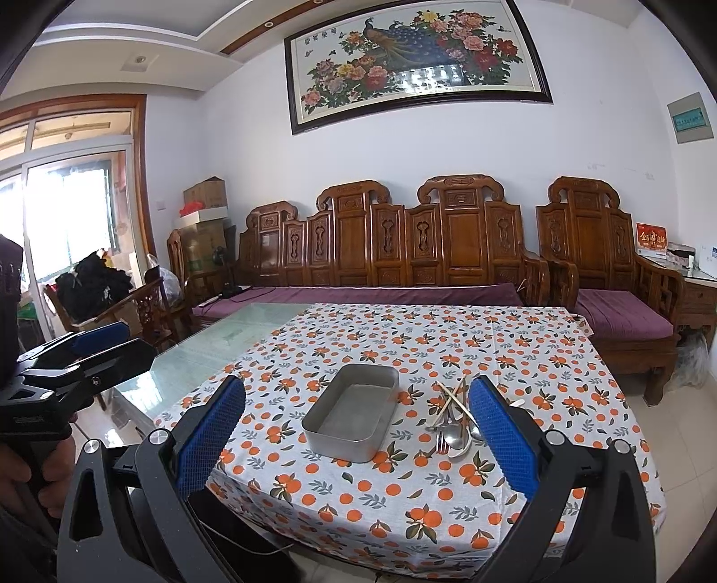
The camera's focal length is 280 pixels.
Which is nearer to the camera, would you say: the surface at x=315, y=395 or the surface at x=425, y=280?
the surface at x=315, y=395

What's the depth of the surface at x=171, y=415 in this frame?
roughly 50.0 cm

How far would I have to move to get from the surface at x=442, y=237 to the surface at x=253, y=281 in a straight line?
roughly 149.4 cm

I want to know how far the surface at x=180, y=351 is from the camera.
roughly 83.4 cm

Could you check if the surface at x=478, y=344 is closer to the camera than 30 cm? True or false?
false

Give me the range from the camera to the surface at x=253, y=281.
roughly 215.0 cm

